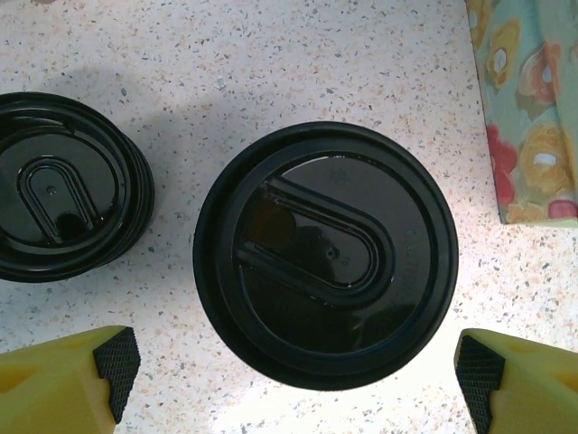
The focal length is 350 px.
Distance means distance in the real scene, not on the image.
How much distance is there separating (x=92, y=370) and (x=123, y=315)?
157 mm

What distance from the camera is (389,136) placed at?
0.235 m

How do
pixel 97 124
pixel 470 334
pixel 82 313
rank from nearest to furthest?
pixel 470 334 < pixel 97 124 < pixel 82 313

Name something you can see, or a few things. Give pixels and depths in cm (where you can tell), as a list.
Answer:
- coffee cup [325, 267]
- loose black lid [63, 185]: 18.1 cm

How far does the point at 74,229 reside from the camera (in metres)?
0.180

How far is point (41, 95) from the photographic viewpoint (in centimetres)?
16.7

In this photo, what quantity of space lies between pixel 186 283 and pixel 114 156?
0.087m

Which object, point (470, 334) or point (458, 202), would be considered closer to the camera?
point (470, 334)

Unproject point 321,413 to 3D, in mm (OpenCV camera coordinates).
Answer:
(20, 122, 216)

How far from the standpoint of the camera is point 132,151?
0.191 meters

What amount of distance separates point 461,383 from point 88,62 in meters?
0.269

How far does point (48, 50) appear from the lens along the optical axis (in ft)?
0.755

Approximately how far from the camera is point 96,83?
23.0 centimetres

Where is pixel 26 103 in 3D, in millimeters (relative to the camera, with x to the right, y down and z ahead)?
(-124, -53, 164)

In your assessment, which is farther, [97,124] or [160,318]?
[160,318]

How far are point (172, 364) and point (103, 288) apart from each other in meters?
0.064

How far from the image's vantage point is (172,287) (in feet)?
0.721

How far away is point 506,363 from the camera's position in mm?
72
